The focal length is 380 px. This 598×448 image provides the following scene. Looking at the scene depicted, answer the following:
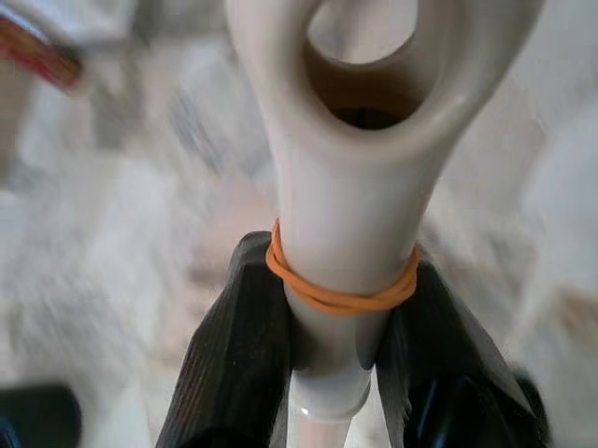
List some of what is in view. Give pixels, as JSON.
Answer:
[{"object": "pale handle", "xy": [345, 205]}]

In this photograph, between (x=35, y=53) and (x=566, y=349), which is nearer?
(x=566, y=349)

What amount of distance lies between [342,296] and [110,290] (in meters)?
1.032

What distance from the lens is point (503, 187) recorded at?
647 mm

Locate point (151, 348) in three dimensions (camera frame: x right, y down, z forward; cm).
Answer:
(-34.4, 29.0, 87.7)

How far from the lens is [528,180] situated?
0.635 metres

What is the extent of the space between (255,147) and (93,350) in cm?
64.6

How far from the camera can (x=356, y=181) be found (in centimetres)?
7.0

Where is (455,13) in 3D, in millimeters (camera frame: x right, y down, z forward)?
(26, -35, 63)

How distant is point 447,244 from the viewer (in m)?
0.666

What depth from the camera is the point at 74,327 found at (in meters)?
0.989

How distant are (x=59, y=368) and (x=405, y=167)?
1179mm

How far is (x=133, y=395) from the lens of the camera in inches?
34.52

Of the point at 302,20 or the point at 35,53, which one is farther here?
the point at 35,53

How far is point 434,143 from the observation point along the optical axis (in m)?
0.069

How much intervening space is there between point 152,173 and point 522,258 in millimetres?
832

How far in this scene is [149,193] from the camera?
0.955 metres

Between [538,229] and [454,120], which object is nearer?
[454,120]
